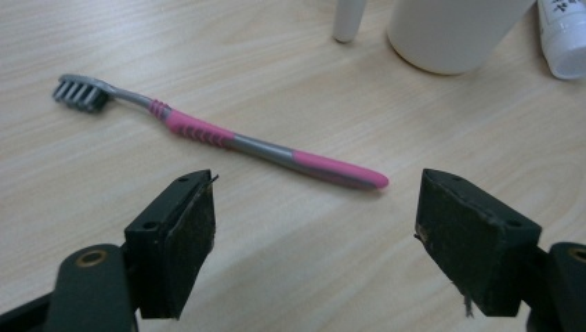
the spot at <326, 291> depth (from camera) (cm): 12.8
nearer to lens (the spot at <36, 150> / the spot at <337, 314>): spot at <337, 314>
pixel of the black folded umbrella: No black folded umbrella in view
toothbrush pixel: <221, 136>
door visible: No
